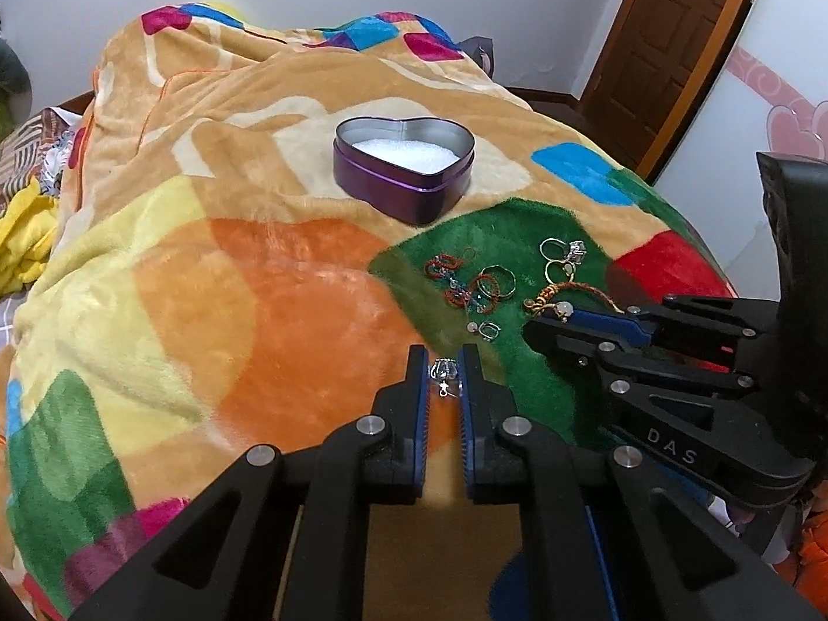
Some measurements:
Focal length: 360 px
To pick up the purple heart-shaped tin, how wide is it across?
91 millimetres
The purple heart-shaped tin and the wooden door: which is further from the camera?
the wooden door
